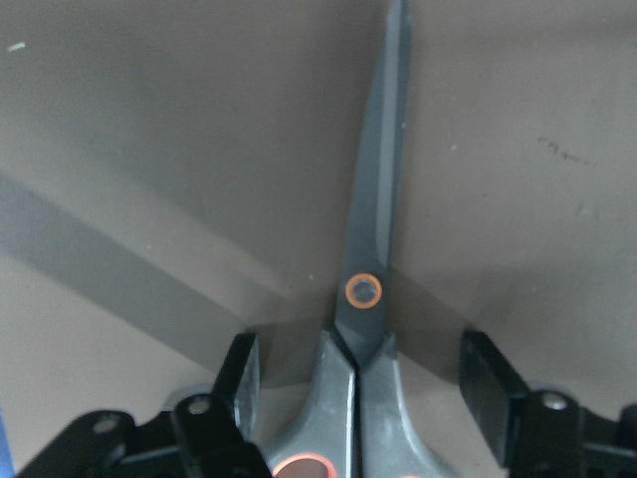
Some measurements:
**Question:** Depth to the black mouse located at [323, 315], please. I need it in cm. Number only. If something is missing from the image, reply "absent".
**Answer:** absent

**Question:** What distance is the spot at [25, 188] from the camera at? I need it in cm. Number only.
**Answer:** 13.8

